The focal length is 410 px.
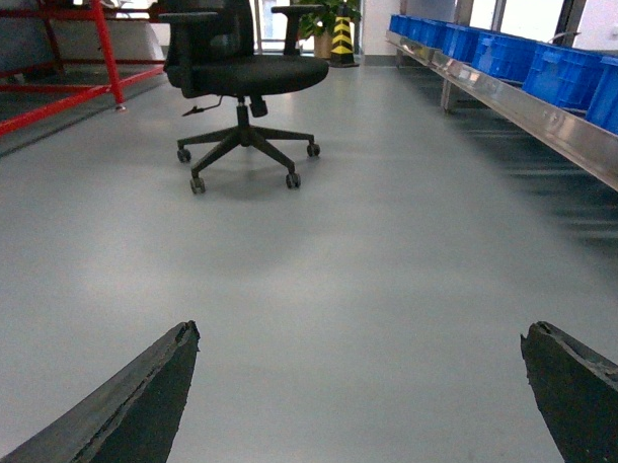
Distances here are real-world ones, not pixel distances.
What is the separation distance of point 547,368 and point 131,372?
0.09 metres

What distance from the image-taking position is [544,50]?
133.4 cm

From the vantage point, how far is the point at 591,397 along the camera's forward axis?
0.07 metres

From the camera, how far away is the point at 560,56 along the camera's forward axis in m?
1.24

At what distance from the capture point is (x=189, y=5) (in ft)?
5.06

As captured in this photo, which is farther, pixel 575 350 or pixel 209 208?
pixel 209 208

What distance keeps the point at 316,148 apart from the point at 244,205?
58.7cm

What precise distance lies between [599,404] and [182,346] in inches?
3.37

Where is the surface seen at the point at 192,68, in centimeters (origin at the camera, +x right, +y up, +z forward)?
(-40.8, 57.4, 144.7)

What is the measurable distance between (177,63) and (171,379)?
1706 mm

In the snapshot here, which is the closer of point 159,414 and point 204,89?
point 159,414

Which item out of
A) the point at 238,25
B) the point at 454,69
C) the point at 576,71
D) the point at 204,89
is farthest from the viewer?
the point at 454,69

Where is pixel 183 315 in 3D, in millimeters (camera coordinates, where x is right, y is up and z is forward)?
(-300, -202, 976)

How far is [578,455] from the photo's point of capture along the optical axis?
7.8 centimetres

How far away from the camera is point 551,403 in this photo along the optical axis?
8.5cm

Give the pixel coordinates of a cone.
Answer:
(341, 35)

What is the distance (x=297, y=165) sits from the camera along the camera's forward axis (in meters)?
1.83

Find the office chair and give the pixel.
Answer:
(240, 66)

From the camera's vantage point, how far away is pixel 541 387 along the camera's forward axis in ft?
0.29
